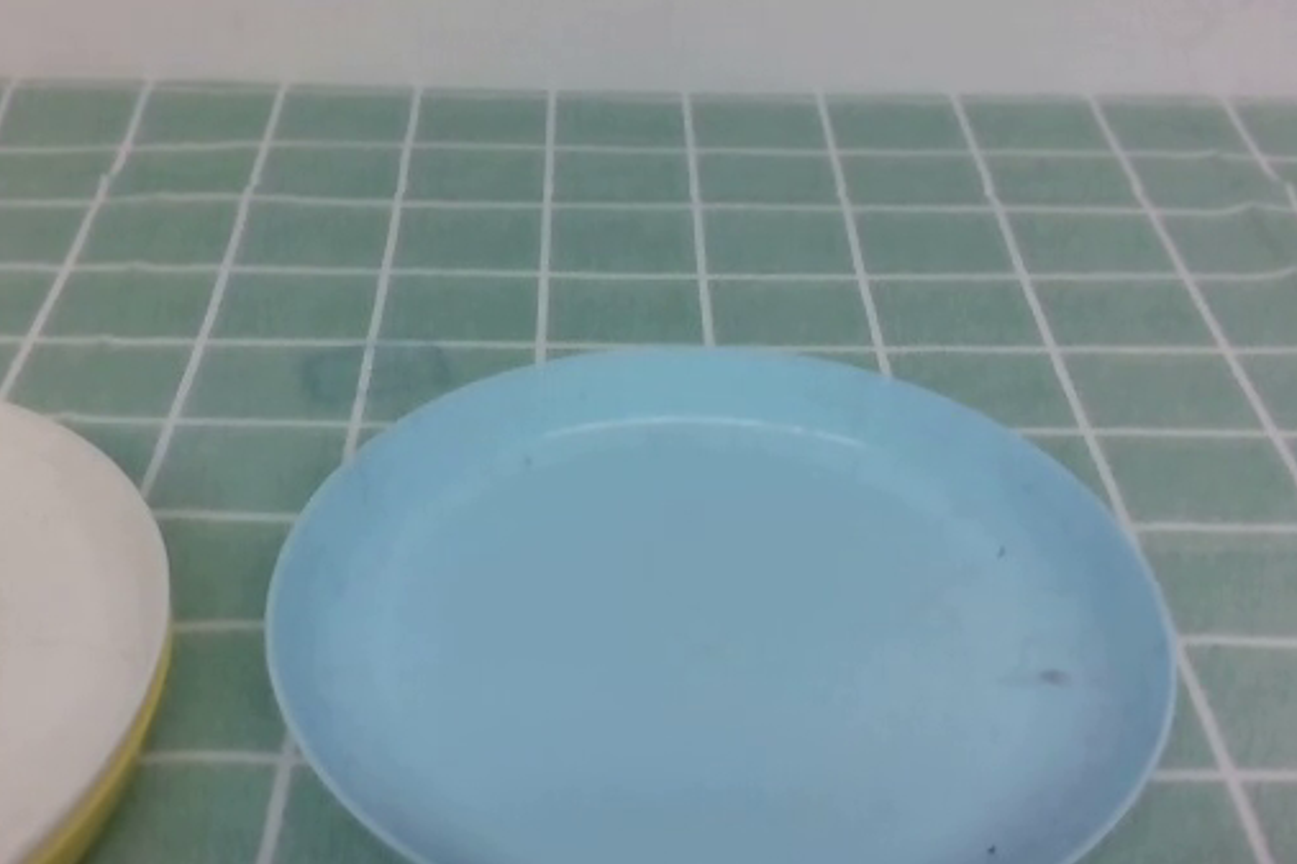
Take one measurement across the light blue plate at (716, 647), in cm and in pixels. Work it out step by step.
Real span ≈ 18.6 cm
Edge pixels: (270, 594), (1169, 717)
Span in the image = sqrt((1169 - 270)^2 + (717 - 594)^2) = 907 px
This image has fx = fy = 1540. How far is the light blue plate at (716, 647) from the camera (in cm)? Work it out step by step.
Depth = focal length * real span / span in the image = 1540 * 18.6 / 907 = 31.6 cm
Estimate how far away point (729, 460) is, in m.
0.39
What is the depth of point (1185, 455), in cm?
39.6
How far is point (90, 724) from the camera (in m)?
0.32
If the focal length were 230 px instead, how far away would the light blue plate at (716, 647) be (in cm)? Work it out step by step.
Depth = focal length * real span / span in the image = 230 * 18.6 / 907 = 4.7 cm
